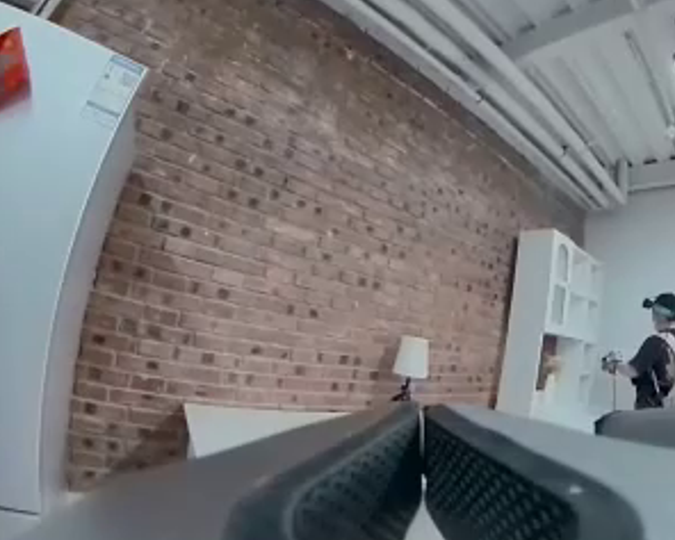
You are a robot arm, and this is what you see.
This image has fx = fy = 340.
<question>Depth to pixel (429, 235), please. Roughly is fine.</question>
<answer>That's 176 centimetres.</answer>
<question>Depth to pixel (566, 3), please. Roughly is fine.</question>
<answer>That's 126 centimetres.</answer>
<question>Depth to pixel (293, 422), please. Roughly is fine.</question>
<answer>That's 126 centimetres.</answer>
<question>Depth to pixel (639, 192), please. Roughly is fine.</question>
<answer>That's 236 centimetres.</answer>
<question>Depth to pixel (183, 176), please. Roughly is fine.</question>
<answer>That's 119 centimetres.</answer>
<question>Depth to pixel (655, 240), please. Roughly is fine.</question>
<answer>That's 218 centimetres.</answer>
